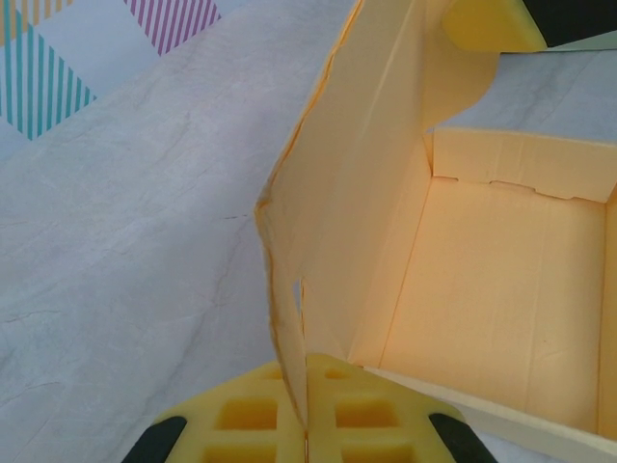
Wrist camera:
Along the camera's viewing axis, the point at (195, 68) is 16 in out.
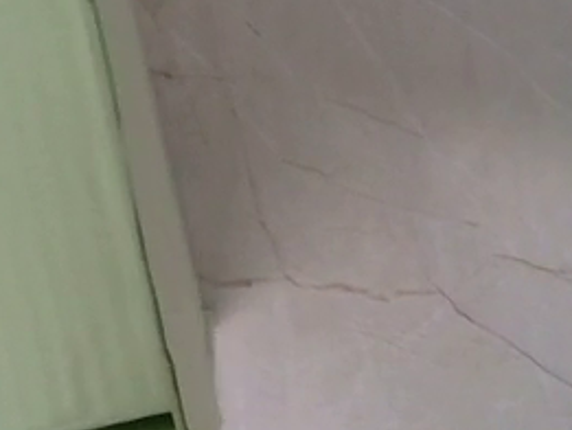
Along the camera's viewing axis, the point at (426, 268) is 8 in out.
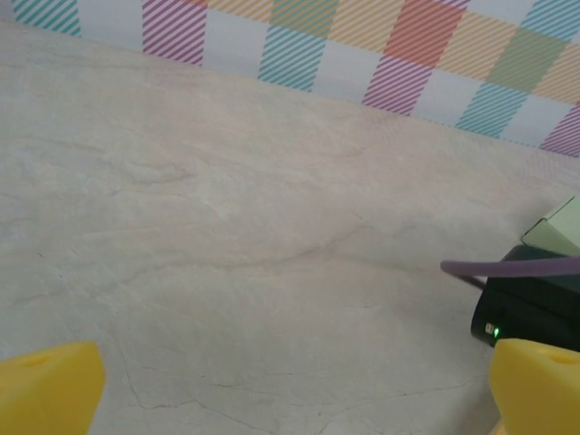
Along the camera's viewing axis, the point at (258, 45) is 22 in out.
